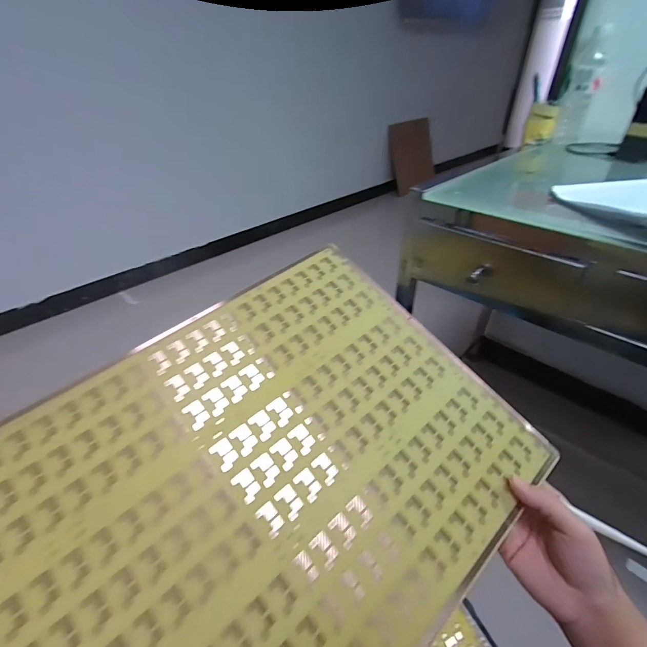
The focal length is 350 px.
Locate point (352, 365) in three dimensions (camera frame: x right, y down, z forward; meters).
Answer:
(0.029, 0.042, 0.350)

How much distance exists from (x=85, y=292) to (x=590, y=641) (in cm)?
188.2

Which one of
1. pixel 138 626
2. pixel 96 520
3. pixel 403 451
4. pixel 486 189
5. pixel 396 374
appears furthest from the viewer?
pixel 486 189

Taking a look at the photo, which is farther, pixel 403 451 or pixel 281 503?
pixel 403 451

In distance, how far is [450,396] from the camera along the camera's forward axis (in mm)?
348

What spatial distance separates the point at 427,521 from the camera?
0.29 m

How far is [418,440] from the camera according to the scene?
1.048 ft

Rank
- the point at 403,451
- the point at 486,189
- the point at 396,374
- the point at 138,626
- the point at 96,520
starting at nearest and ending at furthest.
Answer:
the point at 138,626, the point at 96,520, the point at 403,451, the point at 396,374, the point at 486,189

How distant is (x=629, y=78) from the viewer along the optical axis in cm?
68.0

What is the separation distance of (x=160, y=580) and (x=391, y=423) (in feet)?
0.69

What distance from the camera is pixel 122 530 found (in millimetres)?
257

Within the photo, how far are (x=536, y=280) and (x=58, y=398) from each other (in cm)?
61.7

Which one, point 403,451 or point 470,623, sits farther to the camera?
point 470,623

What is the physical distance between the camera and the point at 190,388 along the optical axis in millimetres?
319

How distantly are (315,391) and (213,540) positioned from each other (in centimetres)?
14.1

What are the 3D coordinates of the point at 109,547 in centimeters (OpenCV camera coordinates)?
(-15.2, 15.9, 25.1)

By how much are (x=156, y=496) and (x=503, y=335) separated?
3.846 feet

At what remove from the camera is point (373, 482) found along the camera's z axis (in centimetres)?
29.8

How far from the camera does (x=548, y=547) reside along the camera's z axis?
292 mm

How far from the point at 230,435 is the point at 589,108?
0.98 m

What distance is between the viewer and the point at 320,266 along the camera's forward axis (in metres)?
0.41

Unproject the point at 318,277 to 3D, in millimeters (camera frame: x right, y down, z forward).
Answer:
(-6, -53, 405)

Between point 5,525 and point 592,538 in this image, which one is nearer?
point 5,525
